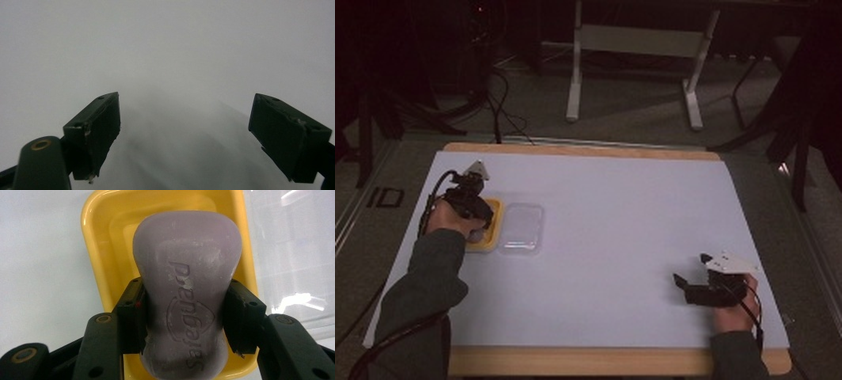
nearer the camera? the point at 323,222 or the yellow tray seen at 95,237
The yellow tray seen at 95,237
distance from camera to the point at 182,362? Round it.
Approximately 8 centimeters
Find the distance between the yellow tray seen at 95,237 and the point at 182,362. Round it.
Approximately 8 centimeters
How far is the point at 136,296 from the point at 133,317? Round it.
Approximately 1 centimeter
Please tell me the depth of the point at 133,317 as seen from the camera. Round it.
Approximately 7 centimeters
